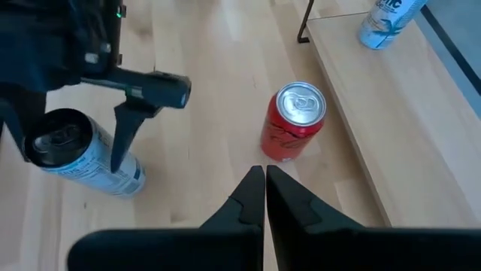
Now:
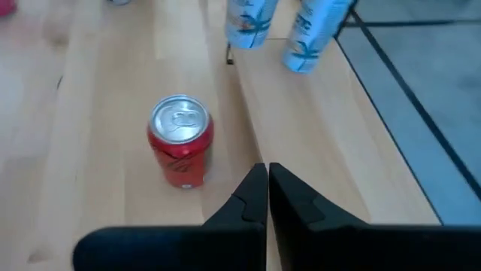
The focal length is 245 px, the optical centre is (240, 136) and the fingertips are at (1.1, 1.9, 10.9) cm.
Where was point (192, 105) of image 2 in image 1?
[311, 92]
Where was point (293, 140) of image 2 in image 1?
[378, 113]
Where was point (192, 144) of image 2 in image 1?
[310, 128]
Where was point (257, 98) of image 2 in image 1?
[340, 77]
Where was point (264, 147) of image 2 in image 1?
[352, 119]
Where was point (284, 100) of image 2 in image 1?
[365, 77]
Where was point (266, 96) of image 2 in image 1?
[348, 75]
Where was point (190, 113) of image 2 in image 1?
[310, 99]
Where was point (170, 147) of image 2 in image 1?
[291, 127]
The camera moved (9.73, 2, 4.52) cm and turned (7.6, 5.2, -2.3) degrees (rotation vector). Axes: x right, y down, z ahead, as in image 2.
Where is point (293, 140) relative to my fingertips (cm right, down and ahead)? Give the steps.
Match in image 1: (378, 113)
Lens distortion: small
Corrected for the turn = (378, 113) rotated by (-7.6, -5.2, 2.3) degrees = (350, 151)
Disparity in x = 350 - 293 = 57 px
Pixels from centre = 350 - 240 = 110 px
Depth = (focal length × move right - pixels from centre × move ahead) / disparity = (245 × 9.73 - 110 × 4.52) / 57 = (2383.85 - 497.2) / 57 = 1886.65 / 57 = 33.1 cm
Right of the camera = (x - centre x) × depth / focal length = (293 - 240) × 33.1 / 245 = 7.2 cm
Down from the camera = (y - centre y) × depth / focal length = (140 - 136) × 33.1 / 245 = 0.5 cm
Offset = (right, down, depth) - fingertips = (7.2, 0.5, 33.1) - (1.1, 1.9, 10.9) = (6.1, -1.4, 22.2) cm
Between the fingers? no
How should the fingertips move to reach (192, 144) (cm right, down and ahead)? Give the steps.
Match in image 1: (310, 128)
Lens distortion: small
Corrected for the turn = (310, 128) rotated by (-7.6, -5.2, 2.3) degrees = (286, 163)
Disparity in x = 286 - 192 = 94 px
Pixels from centre = 286 - 240 = 46 px
Depth = (focal length × move right - pixels from centre × move ahead) / disparity = (245 × 9.73 - 46 × 4.52) / 94 = (2383.85 - 207.92) / 94 = 2175.93 / 94 = 23.1 cm
Right of the camera = (x - centre x) × depth / focal length = (192 - 240) × 23.1 / 245 = -4.5 cm
Down from the camera = (y - centre y) × depth / focal length = (144 - 136) × 23.1 / 245 = 0.8 cm
Offset = (right, down, depth) - fingertips = (-4.5, 0.8, 23.1) - (1.1, 1.9, 10.9) = (-5.6, -1.1, 12.2) cm
Between the fingers? no
